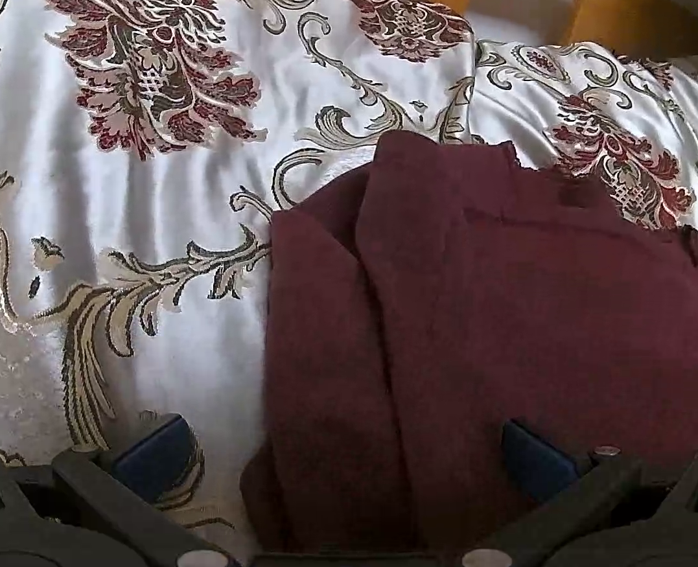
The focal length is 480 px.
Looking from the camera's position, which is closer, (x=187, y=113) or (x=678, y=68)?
(x=187, y=113)

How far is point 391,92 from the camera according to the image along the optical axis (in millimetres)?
354

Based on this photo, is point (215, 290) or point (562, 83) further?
point (562, 83)

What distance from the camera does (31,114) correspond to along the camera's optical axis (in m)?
0.176

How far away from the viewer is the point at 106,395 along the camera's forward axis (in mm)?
133

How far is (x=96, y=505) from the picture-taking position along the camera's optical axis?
6.8cm

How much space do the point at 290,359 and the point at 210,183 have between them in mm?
113

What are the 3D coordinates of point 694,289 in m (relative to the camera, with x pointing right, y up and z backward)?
(0.225, -0.002, -0.256)

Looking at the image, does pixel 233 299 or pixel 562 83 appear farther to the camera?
pixel 562 83

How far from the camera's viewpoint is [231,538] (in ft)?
0.405

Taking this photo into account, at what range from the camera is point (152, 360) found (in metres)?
0.155

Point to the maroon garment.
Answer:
(566, 326)

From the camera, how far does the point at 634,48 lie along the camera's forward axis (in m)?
0.509

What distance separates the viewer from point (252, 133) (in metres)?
0.280

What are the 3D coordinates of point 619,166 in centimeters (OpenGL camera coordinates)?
(21.2, 9.4, -32.9)

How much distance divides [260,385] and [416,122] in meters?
0.236

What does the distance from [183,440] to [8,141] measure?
151mm

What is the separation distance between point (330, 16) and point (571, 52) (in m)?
0.285
